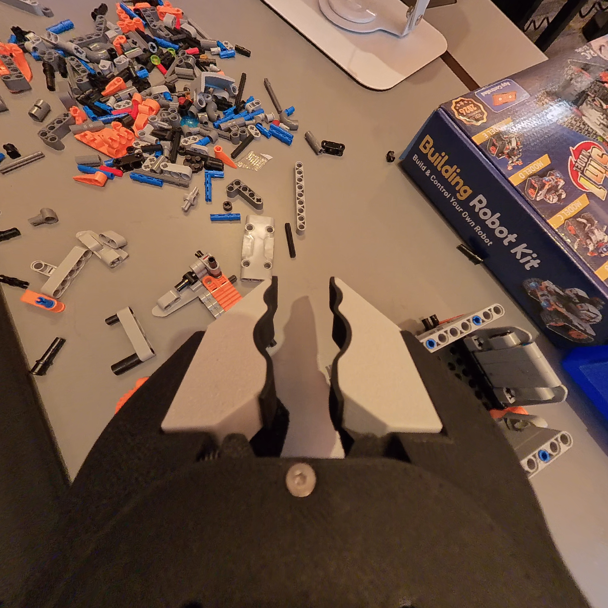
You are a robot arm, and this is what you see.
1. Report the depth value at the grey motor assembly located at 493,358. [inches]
6.1
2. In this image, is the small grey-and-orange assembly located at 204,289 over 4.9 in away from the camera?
yes
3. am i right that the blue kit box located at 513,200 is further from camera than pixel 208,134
no
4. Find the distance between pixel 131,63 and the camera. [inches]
9.3
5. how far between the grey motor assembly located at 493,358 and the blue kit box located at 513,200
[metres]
0.125
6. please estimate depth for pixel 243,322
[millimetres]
97
